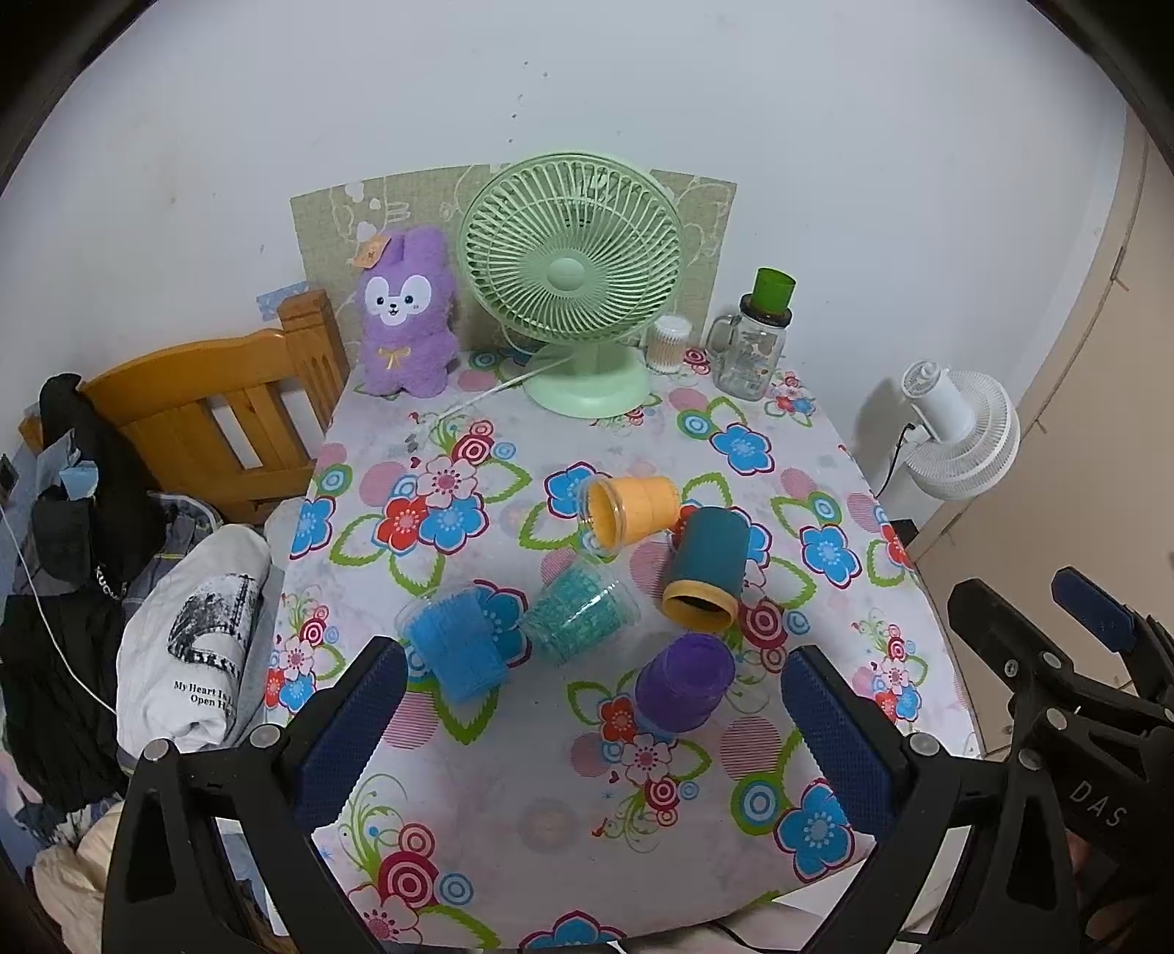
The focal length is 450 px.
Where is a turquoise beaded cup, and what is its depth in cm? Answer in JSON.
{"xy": [584, 607], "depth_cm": 33.8}
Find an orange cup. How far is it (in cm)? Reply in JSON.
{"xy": [633, 508], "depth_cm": 40.1}
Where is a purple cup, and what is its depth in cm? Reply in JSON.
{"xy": [683, 683], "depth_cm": 28.8}
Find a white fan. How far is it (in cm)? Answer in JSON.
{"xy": [962, 434], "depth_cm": 64.0}
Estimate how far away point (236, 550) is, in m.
0.54
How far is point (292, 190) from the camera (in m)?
0.37
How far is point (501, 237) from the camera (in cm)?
34.0
